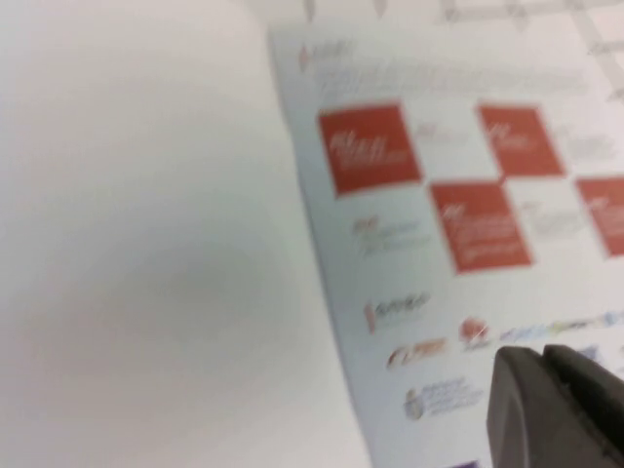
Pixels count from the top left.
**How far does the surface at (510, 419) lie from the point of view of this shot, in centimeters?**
9.9 cm

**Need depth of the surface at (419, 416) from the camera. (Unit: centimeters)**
26.1 cm

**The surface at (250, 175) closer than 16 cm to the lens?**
nope

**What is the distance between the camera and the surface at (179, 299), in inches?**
10.6 in

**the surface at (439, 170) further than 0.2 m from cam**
yep

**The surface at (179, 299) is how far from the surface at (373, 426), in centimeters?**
10.3 cm

